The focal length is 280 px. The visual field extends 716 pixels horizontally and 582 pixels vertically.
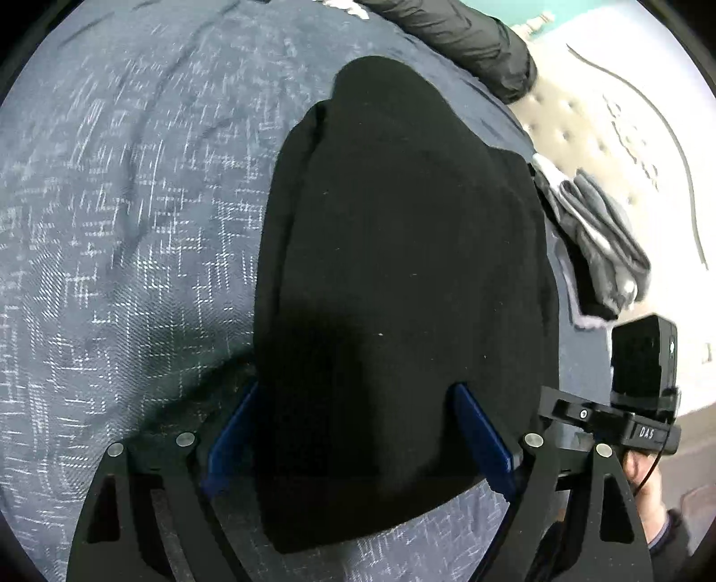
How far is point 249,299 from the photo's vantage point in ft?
0.382

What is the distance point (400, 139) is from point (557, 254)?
0.468m

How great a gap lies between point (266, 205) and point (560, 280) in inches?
19.53

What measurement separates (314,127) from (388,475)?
193mm

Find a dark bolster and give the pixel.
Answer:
(461,40)

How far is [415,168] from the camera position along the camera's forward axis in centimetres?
14.3

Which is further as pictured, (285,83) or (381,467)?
(285,83)

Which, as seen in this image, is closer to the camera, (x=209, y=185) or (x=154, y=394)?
(x=154, y=394)

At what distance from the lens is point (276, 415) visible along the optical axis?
9.7 cm

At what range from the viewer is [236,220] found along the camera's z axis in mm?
119

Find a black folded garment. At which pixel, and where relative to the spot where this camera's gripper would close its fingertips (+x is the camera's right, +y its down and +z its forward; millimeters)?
(394, 268), offset (16, -52, -4)

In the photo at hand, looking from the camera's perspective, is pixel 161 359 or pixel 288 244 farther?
pixel 288 244

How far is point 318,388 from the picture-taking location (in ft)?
0.339

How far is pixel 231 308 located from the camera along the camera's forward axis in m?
0.110

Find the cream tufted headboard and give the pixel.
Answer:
(627, 134)

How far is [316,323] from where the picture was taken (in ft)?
0.357

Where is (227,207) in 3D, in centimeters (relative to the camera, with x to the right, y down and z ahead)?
(-6.4, -4.7, 11.6)

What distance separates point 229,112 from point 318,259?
115 mm

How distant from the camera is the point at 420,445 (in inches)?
4.25

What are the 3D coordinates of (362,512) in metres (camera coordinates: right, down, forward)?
(0.001, 0.092, 0.096)

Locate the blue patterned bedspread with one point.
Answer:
(112, 223)
